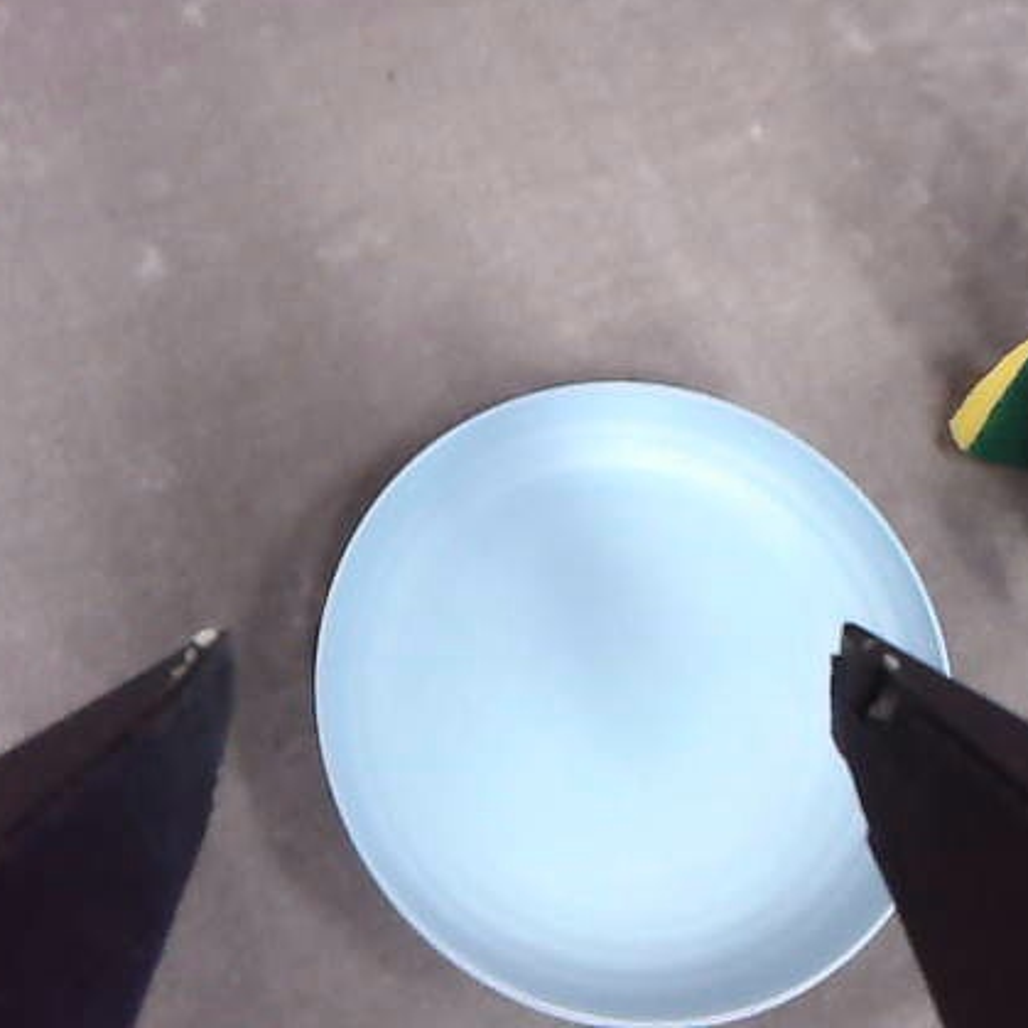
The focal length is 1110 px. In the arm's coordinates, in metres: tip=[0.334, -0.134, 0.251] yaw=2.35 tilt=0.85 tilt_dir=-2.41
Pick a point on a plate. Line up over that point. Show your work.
Plate: at (626, 698)
Where the gripper would land: (492, 892)
Gap right in the picture ~ 0.043 m
Gap up in the picture ~ 0.061 m
Picture right, in the arm's axes = (cos(yaw), sin(yaw)) = (cos(2.35), sin(2.35)) = (-0.703, 0.711)
Picture up, in the arm's axes = (-sin(yaw), cos(yaw)) = (-0.711, -0.703)
Move = gap right * picture right + gap up * picture up = 0.043 * (-0.703, 0.711) + 0.061 * (-0.711, -0.703) = (-0.074, -0.012) m
Target = tip + move = (0.334, -0.134) + (-0.074, -0.012) = (0.260, -0.146) m
Distance to move = sqrt((-0.074)**2 + (-0.012)**2) = 0.075 m
Lined up before the move (within 0.02 m)? 0.075 >= 0.02, so no
